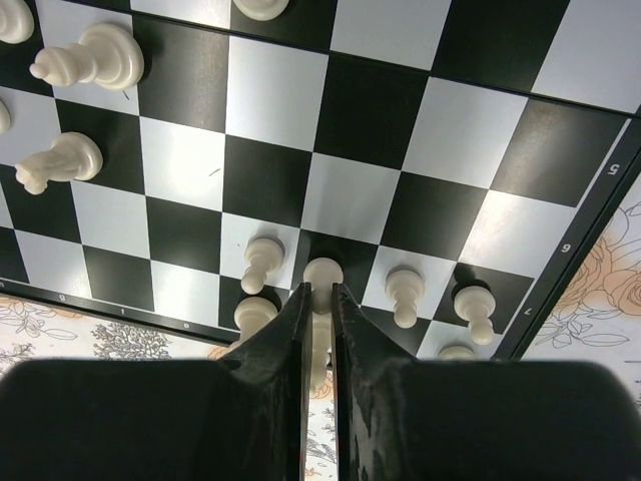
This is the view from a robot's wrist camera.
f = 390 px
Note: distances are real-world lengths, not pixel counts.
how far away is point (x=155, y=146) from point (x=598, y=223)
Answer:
Roughly 0.16 m in a straight line.
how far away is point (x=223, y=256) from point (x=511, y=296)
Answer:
Roughly 0.12 m in a straight line.
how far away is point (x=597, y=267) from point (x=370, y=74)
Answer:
Roughly 0.13 m in a straight line.
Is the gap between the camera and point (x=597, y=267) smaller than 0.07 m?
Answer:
No
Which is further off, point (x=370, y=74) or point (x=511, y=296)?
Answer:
I think point (x=511, y=296).
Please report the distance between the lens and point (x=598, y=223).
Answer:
I'd say 0.14 m.
